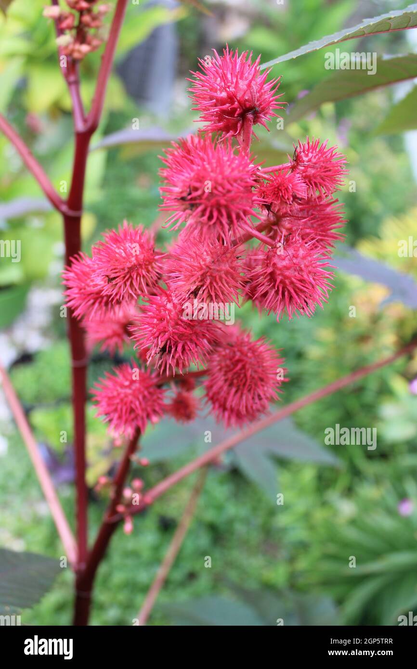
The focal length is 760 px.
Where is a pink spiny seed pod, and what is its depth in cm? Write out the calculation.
Position in the image: (208, 187)
Edge pixels: (183, 139), (233, 235)
Apparent size = sqrt((233 - 183)^2 + (235 - 139)^2) = 108 px
True size: about 2.6 cm
Distance = focal length * true size / apparent size = 760 * 2.6 / 108 = 18.3 cm
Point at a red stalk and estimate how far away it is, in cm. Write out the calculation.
Position in the image: (101, 538)
Edge pixels: (75, 624), (138, 429)
Apparent size = sqrt((138 - 75)^2 + (624 - 429)^2) = 205 px
True size: about 7.0 cm
Distance = focal length * true size / apparent size = 760 * 7.0 / 205 = 26.0 cm
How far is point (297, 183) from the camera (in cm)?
19.1
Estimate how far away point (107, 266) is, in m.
0.20
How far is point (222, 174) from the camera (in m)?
0.18
